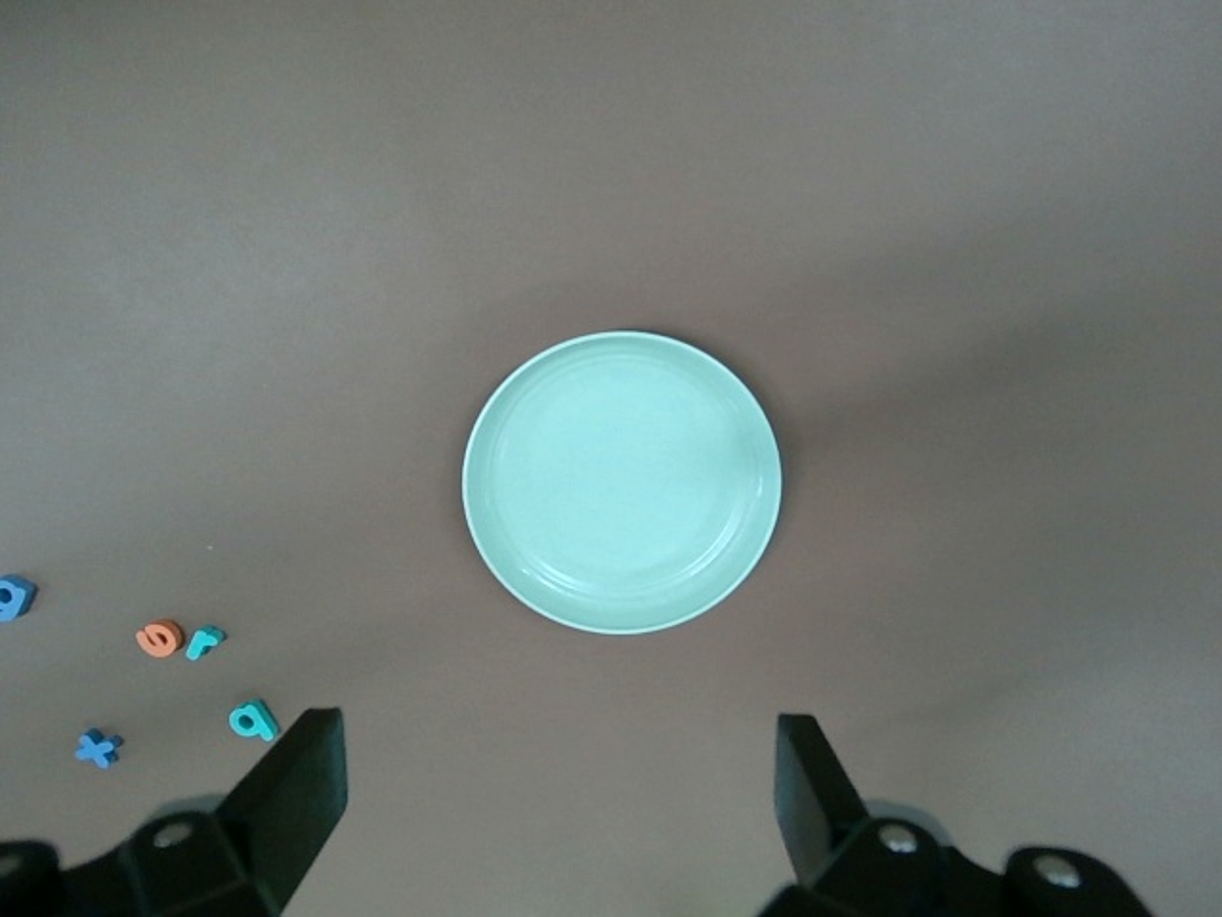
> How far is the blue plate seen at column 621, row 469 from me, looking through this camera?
47.8 cm.
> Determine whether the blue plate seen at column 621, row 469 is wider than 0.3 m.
No.
